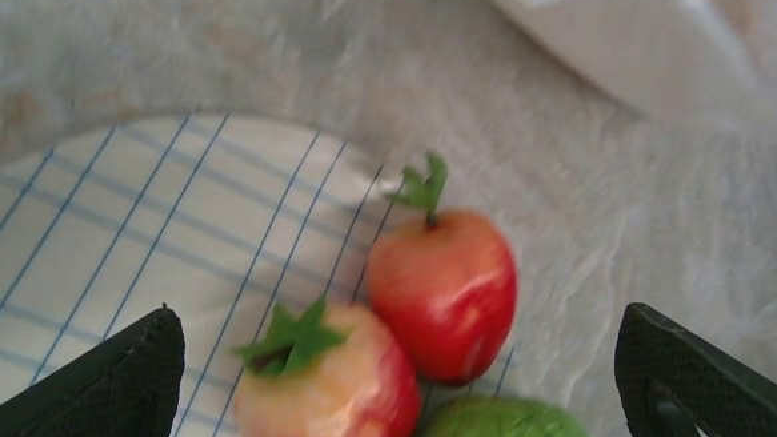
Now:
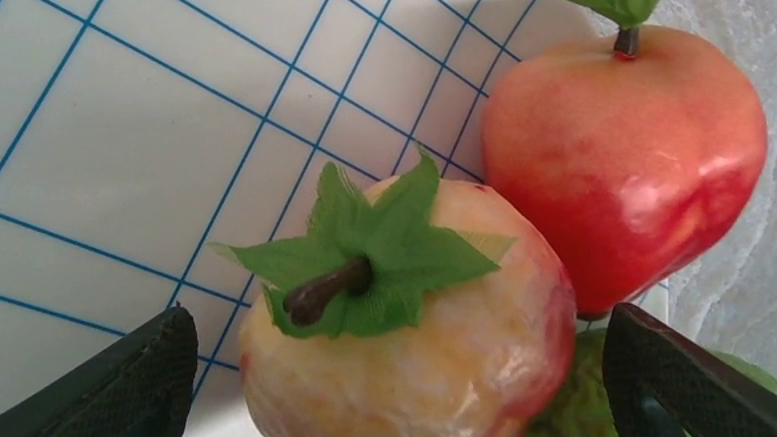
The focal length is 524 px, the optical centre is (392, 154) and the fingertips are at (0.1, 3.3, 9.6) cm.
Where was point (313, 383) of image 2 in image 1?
[267, 405]
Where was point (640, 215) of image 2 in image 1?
[437, 313]
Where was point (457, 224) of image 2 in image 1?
[333, 322]
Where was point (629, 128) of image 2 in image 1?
[428, 266]
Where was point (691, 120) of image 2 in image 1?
[459, 258]
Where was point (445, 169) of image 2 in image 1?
[351, 302]
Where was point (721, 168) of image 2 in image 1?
[480, 281]
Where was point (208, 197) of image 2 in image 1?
[216, 326]
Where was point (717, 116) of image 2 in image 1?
[474, 254]
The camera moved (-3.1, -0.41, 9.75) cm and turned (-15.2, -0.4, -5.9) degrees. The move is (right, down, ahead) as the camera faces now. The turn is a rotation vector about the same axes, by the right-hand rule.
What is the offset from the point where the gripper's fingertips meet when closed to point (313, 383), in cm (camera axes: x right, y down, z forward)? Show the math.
In image 1: (267, 405)
Lens distortion: small
Without the rotation = (267, 405) rotated by (15.2, 0.4, 5.9) degrees = (264, 238)
Disparity in y = 238 - 383 = -145 px
Pixels from centre = 238 - 154 = 84 px
Depth = (focal length * move down - pixels from centre * move ahead) / disparity = (524 * (-0.41) - 84 * 9.75) / (-145) = (-214.84 - 819) / (-145) = -1033.84 / (-145) = 7.1 cm
Right of the camera = (x - centre x) * depth / focal length = (313 - 392) * 7.1 / 524 = -1.1 cm
Down from the camera = (y - centre y) * depth / focal length = (383 - 154) * 7.1 / 524 = 3.1 cm
From the fingertips = (right, down, depth) - fingertips = (-1.1, 3.1, 7.1) - (0.1, 3.3, 9.6) = (-1.2, -0.2, -2.5) cm
Between the fingers? maybe
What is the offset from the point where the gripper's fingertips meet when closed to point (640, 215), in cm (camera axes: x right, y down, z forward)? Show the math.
In image 1: (437, 313)
Lens distortion: small
Without the rotation = (437, 313) rotated by (15.2, 0.4, 5.9) degrees = (430, 173)
Disparity in x = 430 - 640 = -210 px
Pixels from centre = 430 - 392 = 38 px
Depth = (focal length * move right - pixels from centre * move ahead) / disparity = (524 * (-3.1) - 38 * 9.75) / (-210) = (-1624.4 - 370.5) / (-210) = -1994.9 / (-210) = 9.5 cm
Right of the camera = (x - centre x) * depth / focal length = (640 - 392) * 9.5 / 524 = 4.5 cm
Down from the camera = (y - centre y) * depth / focal length = (215 - 154) * 9.5 / 524 = 1.1 cm
From the fingertips = (right, down, depth) - fingertips = (4.5, 1.1, 9.5) - (0.1, 3.3, 9.6) = (4.4, -2.2, -0.1) cm
Between the fingers? no
